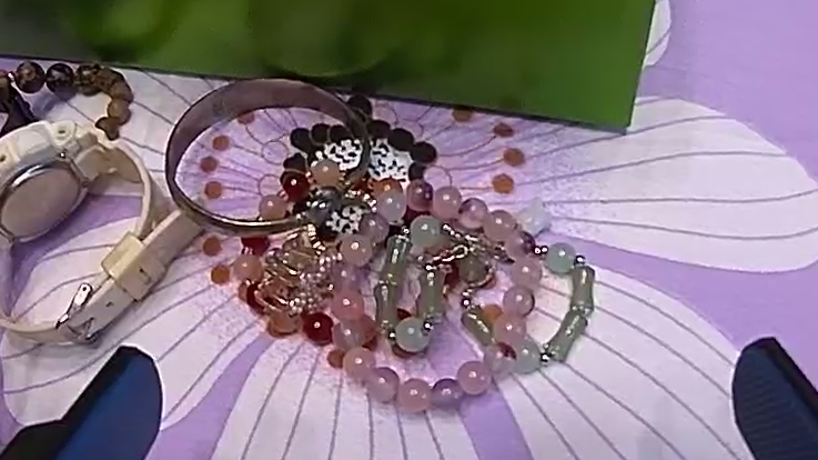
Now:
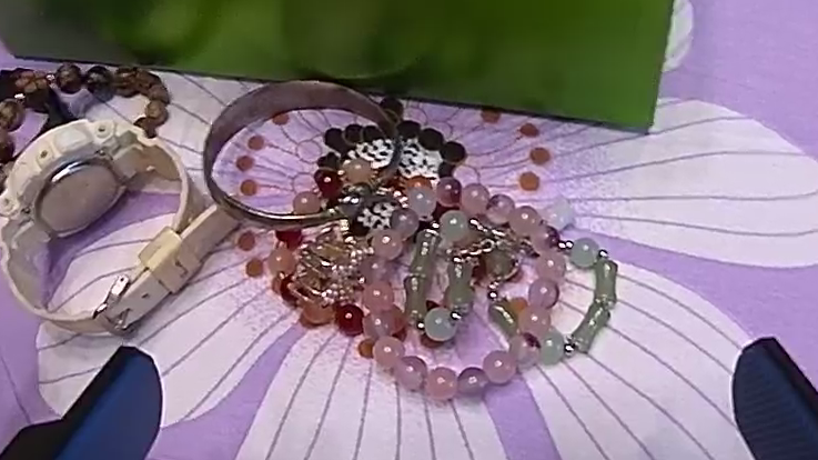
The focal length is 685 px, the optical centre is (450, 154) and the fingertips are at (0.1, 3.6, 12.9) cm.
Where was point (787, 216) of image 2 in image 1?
[770, 218]
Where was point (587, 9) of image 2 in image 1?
[564, 5]
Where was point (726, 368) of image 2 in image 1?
[710, 374]
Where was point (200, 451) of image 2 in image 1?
out of view
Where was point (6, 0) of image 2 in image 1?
out of view
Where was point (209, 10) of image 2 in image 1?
[173, 5]
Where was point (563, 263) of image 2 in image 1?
[538, 269]
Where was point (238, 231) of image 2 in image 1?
[203, 236]
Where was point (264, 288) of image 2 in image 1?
[230, 295]
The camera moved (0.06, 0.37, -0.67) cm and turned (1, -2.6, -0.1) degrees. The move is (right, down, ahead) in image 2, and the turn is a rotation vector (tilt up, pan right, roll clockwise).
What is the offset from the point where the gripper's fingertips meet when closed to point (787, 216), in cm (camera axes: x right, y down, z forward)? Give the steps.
Match in image 1: (770, 218)
Lens distortion: too large to triangulate
Depth by eye ~ 18.1 cm
Right of the camera ~ 9.8 cm
Down from the camera ~ 1.8 cm
Offset = (right, down, depth) - fingertips = (9.8, 1.8, 18.1) - (0.1, 3.6, 12.9) = (9.7, -1.8, 5.2) cm
If I closed now, would that point be between the fingertips? no
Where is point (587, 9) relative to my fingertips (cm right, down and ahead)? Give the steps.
Match in image 1: (564, 5)
Lens distortion: too large to triangulate
Depth by eye ~ 16.5 cm
Right of the camera = (x - centre x) * depth / focal length = (587 - 450) * 16.5 / 685 = 3.3 cm
Down from the camera = (y - centre y) * depth / focal length = (9 - 154) * 16.5 / 685 = -3.5 cm
Offset = (right, down, depth) - fingertips = (3.3, -3.5, 16.5) - (0.1, 3.6, 12.9) = (3.2, -7.1, 3.6) cm
If I closed now, would that point be between the fingertips? no
